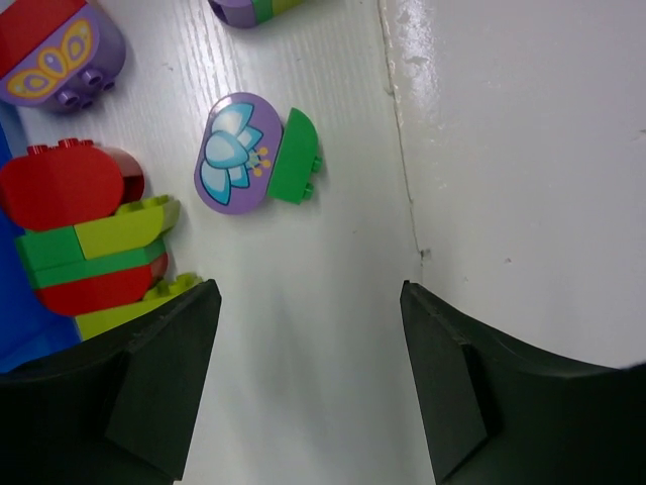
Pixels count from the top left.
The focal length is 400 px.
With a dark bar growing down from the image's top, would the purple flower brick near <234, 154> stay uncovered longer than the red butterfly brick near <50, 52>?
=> yes
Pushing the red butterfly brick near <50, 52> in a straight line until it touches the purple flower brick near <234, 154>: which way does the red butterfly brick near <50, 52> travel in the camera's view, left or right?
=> right
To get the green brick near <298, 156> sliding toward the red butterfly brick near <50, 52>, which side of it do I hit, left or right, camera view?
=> right
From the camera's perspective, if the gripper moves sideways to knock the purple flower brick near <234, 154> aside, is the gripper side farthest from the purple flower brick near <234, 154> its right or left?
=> right
